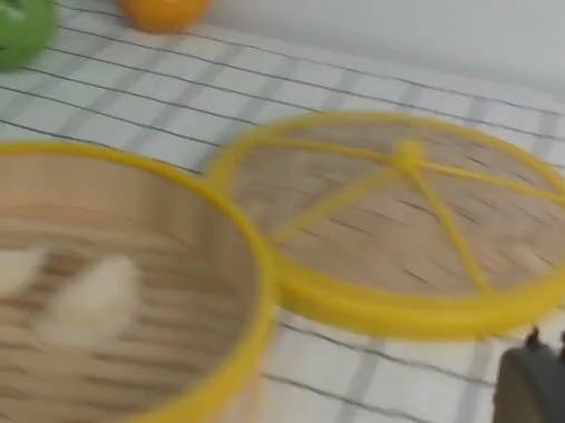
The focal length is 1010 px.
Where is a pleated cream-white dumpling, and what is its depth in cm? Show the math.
Pixel: (85, 318)
Opposite edges: (58, 344), (136, 266)
Apparent size = √((136 - 58)² + (344 - 266)²) = 110 px
Actual size ≈ 4.9 cm
Depth = focal length · actual size / apparent size = 1010 · 4.9 / 110 = 45.0 cm
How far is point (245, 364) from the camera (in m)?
0.384
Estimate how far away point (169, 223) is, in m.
0.511
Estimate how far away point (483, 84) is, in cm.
75.8
